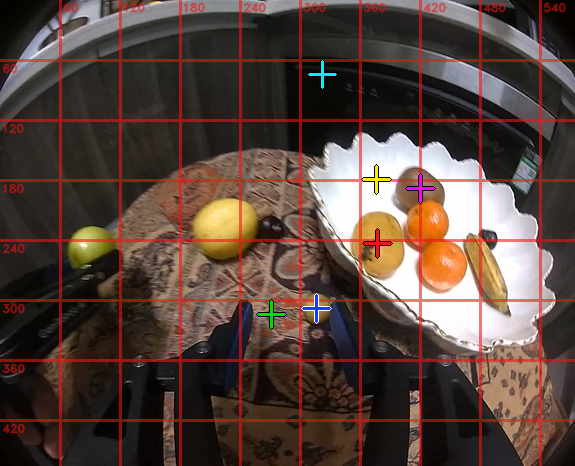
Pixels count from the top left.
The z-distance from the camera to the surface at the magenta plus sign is 20cm.
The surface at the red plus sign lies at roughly 16cm from the camera.
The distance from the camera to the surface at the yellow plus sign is 25cm.
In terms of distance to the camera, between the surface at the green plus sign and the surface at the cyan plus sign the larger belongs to the surface at the cyan plus sign.
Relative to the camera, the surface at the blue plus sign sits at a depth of 16cm.
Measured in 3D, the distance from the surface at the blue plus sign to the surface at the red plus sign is 7cm.
